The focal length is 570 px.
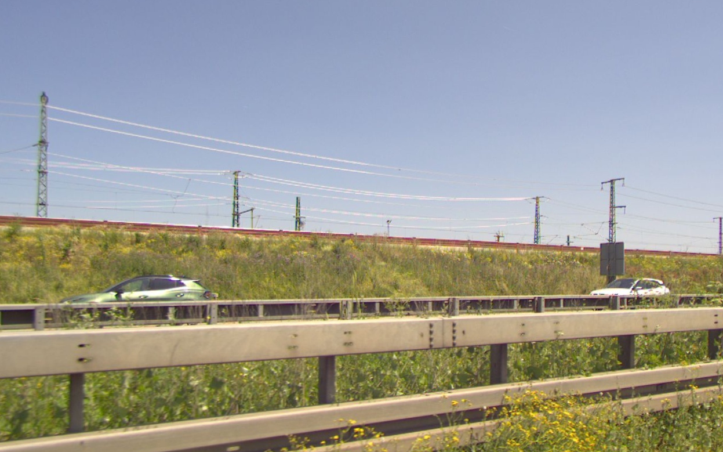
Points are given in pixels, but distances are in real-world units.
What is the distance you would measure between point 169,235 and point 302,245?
7.63 meters

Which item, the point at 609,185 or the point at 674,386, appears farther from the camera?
the point at 609,185

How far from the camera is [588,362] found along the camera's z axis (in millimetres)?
4429

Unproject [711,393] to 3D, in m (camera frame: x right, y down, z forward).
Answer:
(2.68, 1.23, 4.22)

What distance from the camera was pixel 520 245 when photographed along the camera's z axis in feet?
150

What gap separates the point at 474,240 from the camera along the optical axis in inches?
1704

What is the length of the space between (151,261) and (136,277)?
1.68m

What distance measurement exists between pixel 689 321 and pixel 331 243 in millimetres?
29706

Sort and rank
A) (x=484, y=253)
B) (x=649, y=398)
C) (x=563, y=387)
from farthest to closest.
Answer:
1. (x=484, y=253)
2. (x=649, y=398)
3. (x=563, y=387)

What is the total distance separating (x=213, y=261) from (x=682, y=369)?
24.9m

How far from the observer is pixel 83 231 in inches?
1152

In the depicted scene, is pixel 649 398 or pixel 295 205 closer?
pixel 649 398

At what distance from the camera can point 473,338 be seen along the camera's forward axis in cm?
365

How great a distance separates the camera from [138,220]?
106 feet

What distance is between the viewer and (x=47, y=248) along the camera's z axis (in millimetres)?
26974

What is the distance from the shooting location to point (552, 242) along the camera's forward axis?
156 feet

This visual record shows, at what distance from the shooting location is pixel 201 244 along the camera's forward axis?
103 feet

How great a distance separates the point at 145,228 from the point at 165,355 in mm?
29975

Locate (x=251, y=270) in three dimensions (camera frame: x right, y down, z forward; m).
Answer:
(-5.29, 2.09, 27.70)

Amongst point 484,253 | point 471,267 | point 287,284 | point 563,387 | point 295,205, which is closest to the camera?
point 563,387

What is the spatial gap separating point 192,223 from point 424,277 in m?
13.8

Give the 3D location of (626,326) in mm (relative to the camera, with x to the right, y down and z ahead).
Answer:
(2077, 760, 4366)

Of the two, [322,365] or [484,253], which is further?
[484,253]
